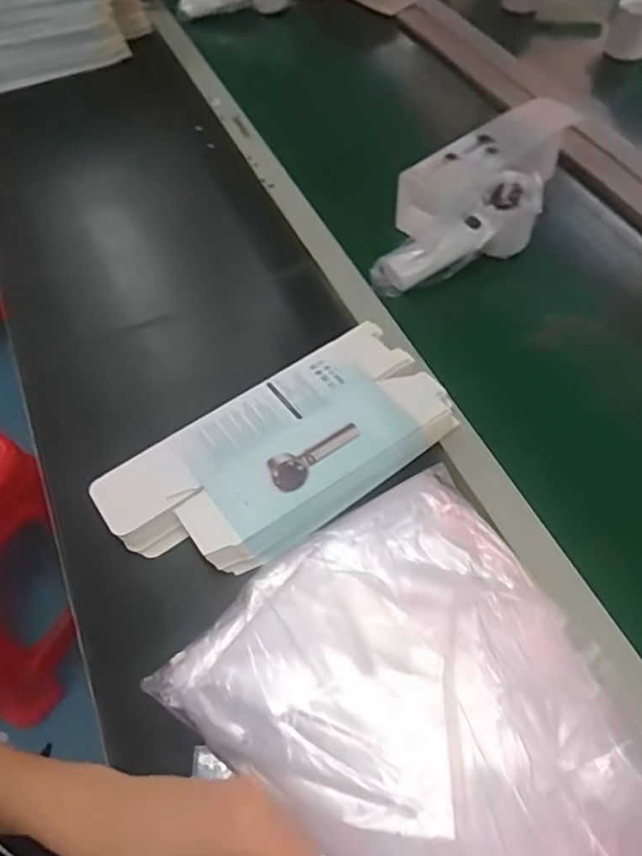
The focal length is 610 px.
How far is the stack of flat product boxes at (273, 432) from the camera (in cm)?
47.6
